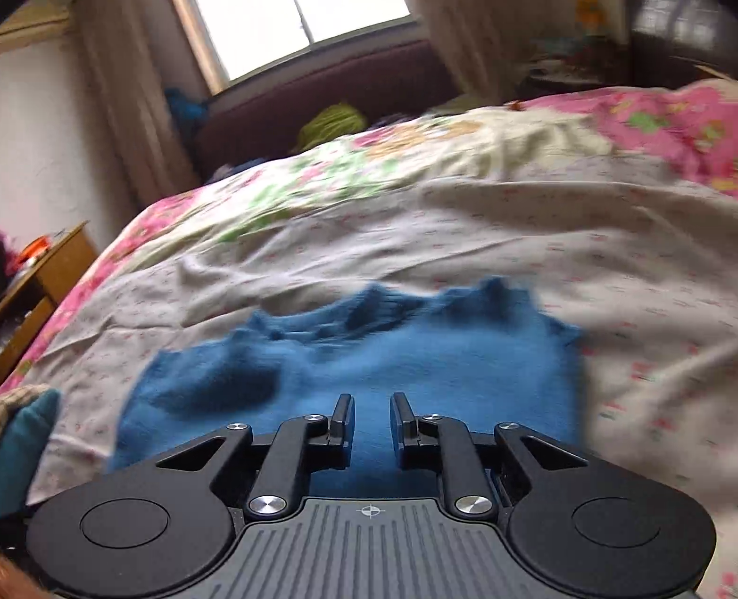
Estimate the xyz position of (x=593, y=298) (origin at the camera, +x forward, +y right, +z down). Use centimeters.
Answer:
(22.5, 16.8, -0.3)

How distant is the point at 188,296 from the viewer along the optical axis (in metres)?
0.457

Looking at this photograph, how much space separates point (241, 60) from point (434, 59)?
1.308 meters

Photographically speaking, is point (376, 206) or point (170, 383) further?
point (376, 206)

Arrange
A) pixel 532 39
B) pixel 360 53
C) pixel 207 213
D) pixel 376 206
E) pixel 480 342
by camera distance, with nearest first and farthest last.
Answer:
pixel 480 342 → pixel 376 206 → pixel 207 213 → pixel 532 39 → pixel 360 53

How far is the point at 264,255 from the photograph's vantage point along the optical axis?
470 millimetres

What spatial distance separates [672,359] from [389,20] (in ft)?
7.556

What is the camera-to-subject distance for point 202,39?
1733mm

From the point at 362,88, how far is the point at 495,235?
1.799 metres

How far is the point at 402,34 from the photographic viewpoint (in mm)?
1625

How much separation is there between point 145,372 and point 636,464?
0.392 m

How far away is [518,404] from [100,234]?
96.41 inches

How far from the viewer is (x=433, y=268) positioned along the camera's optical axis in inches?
12.62

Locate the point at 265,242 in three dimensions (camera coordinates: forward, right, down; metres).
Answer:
(0.502, -0.153, -0.085)

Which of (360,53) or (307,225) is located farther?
(360,53)

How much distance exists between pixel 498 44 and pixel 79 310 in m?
1.969

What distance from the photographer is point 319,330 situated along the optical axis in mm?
286

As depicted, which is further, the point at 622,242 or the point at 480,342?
the point at 622,242

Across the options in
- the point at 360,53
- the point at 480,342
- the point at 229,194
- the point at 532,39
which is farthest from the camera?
the point at 360,53

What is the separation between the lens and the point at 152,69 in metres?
1.632

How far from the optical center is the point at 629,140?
428 millimetres

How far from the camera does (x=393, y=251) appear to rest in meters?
0.373

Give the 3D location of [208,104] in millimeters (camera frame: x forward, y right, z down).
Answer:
(1932, -1076, -1326)
